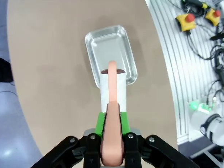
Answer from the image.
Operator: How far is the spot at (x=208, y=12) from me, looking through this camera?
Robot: 50 cm
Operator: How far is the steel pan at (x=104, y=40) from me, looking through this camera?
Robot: 43 cm
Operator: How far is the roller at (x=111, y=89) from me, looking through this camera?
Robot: 16 cm
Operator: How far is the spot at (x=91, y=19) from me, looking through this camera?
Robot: 42 cm
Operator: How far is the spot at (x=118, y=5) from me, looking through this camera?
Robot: 41 cm
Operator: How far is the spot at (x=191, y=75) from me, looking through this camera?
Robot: 58 cm
